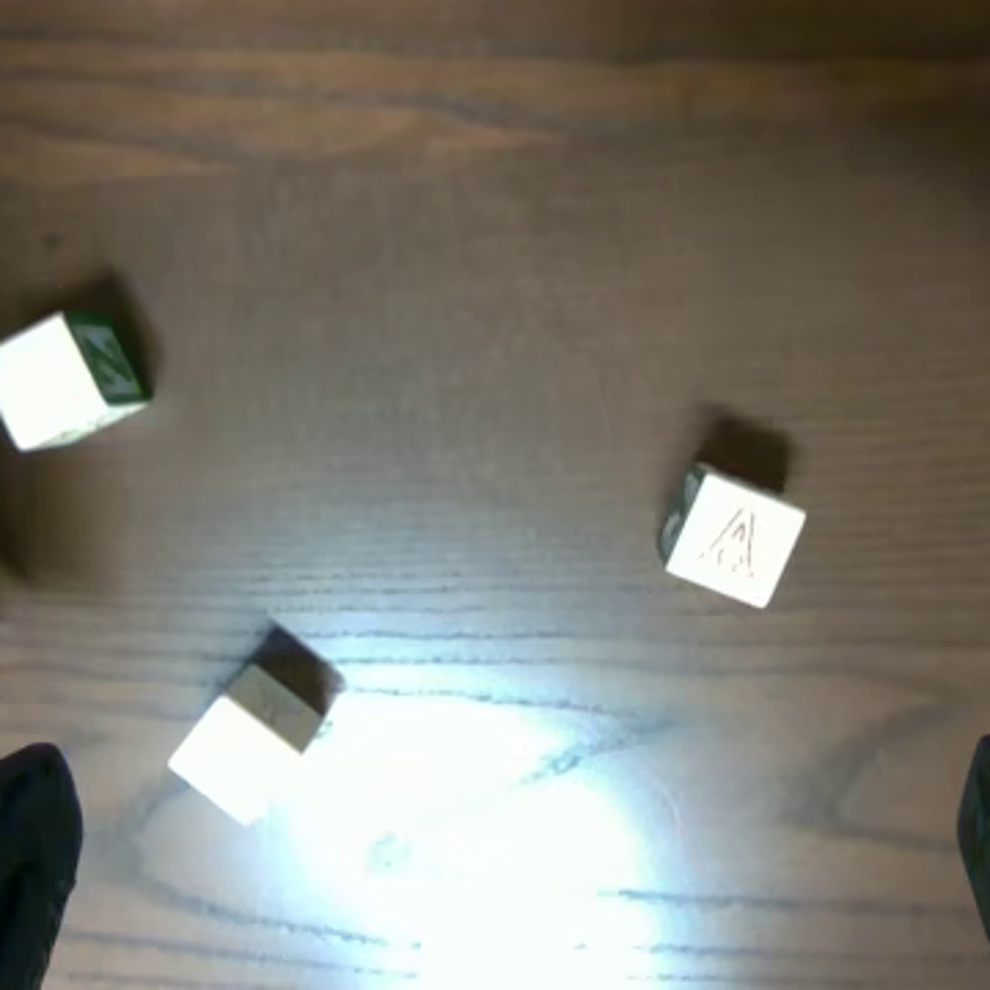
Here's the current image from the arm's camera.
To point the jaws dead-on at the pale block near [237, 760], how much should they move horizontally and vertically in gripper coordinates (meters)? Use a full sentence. To center the pale block near [237, 760] on the tool axis, the gripper moves 0.079 meters to the left and 0.111 meters down.
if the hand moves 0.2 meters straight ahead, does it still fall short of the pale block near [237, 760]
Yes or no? no
